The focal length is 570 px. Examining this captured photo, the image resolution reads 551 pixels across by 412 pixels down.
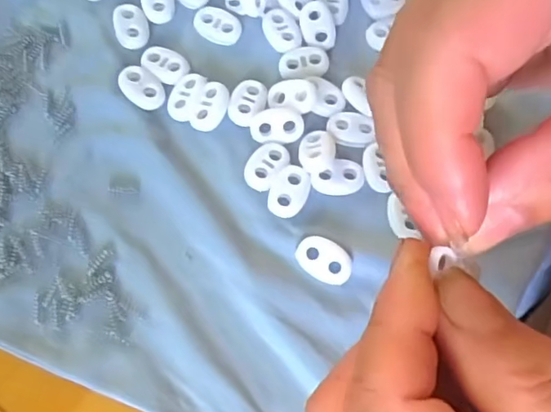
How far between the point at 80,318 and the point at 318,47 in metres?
0.152

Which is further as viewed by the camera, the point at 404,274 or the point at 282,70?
the point at 282,70

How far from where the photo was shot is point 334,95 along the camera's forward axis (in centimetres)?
24.6

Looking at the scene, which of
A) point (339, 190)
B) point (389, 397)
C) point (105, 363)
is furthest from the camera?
point (339, 190)

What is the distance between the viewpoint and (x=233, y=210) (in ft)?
0.752

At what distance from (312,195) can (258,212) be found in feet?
0.078

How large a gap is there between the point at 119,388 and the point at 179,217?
69mm

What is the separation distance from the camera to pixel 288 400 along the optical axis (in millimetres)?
205

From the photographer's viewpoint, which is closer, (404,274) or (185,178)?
(404,274)

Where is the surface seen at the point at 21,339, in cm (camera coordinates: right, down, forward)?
(-9.4, 5.0, 21.0)

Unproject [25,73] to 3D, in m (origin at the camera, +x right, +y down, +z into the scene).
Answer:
(-0.111, -0.059, 0.253)

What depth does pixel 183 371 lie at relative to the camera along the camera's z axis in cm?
20.8

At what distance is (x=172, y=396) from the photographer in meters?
0.204

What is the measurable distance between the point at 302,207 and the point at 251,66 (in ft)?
0.230

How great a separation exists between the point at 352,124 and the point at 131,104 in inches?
3.74

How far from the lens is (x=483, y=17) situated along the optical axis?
104 millimetres

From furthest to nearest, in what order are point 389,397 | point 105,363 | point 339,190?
point 339,190 > point 105,363 > point 389,397

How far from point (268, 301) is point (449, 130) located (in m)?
0.122

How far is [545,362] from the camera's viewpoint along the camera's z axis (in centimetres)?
11.7

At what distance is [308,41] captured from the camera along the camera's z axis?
25.8 centimetres

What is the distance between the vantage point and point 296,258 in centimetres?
22.3

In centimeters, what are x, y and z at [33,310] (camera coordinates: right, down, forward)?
(-9.2, 4.0, 21.5)

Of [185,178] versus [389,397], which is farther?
[185,178]
